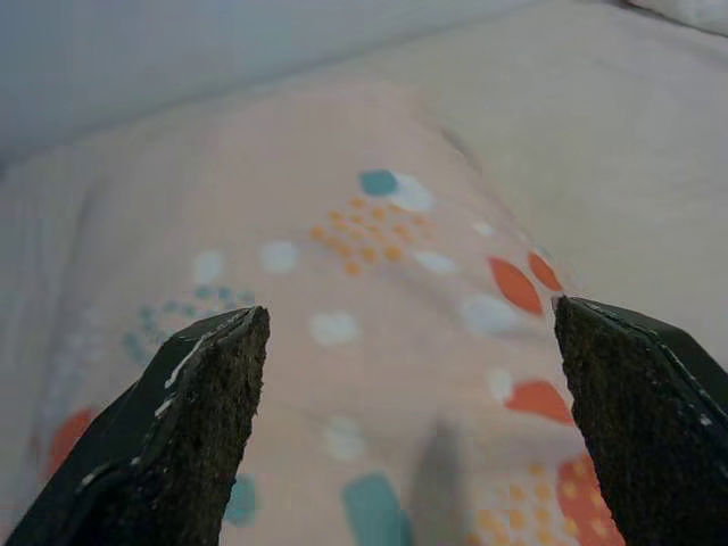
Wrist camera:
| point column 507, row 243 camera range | 23.4 centimetres |
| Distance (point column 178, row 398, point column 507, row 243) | 19.6 centimetres |
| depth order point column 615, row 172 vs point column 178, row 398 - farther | point column 615, row 172 |
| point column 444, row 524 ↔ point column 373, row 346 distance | 7.2 centimetres |
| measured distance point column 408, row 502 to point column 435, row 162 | 18.6 centimetres |
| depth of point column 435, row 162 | 26.9 centimetres |
